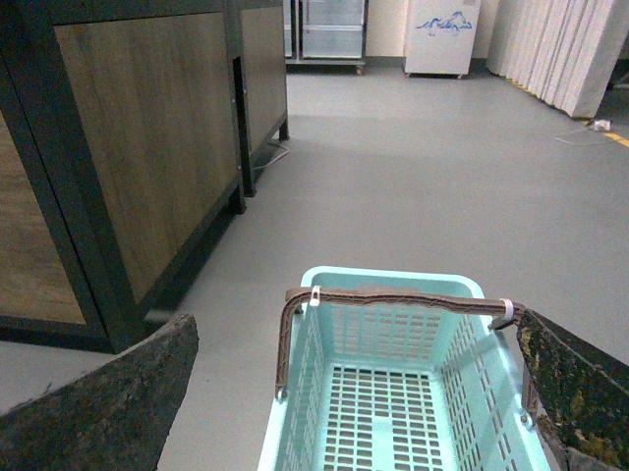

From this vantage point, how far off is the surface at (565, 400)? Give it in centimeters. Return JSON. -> {"estimate_cm": 8.2}
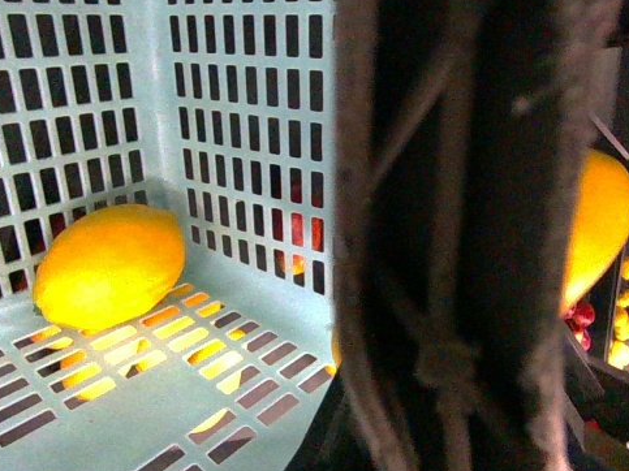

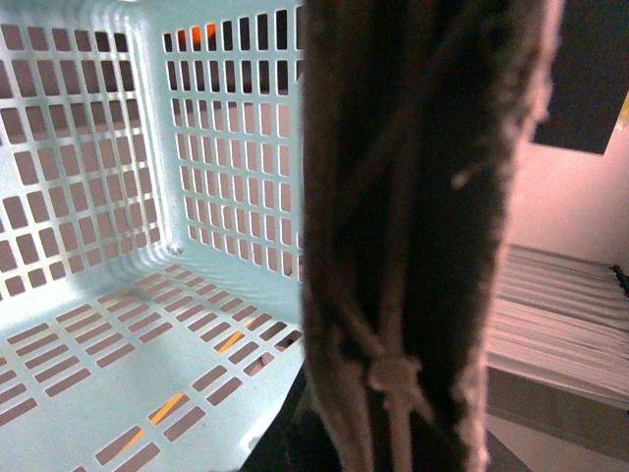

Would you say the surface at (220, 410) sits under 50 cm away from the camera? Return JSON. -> {"estimate": true}
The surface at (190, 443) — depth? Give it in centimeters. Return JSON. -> {"estimate_cm": 24.1}
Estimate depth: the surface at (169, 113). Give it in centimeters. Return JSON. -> {"estimate_cm": 32.1}
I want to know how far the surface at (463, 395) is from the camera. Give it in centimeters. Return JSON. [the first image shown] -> {"estimate_cm": 58.1}
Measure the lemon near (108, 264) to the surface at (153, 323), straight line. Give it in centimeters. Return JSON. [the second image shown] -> {"estimate_cm": 4.8}
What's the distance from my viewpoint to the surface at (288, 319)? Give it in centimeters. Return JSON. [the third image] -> {"estimate_cm": 28.5}
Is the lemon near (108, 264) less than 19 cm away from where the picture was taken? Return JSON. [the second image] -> {"estimate": false}
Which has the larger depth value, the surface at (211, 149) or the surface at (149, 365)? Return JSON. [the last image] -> {"estimate": "surface at (211, 149)"}
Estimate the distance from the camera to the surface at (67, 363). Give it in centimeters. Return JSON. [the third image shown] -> {"estimate_cm": 25.0}
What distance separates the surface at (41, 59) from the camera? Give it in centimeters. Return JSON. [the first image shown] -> {"estimate_cm": 45.9}
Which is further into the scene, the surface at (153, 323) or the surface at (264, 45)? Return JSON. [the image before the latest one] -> {"estimate": "surface at (153, 323)"}
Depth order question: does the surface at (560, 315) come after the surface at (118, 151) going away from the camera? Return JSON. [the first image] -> {"estimate": true}
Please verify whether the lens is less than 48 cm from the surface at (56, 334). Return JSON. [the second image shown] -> {"estimate": true}
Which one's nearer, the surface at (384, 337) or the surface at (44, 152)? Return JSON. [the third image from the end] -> {"estimate": "surface at (44, 152)"}
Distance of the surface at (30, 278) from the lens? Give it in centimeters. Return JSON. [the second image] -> {"estimate_cm": 31.1}
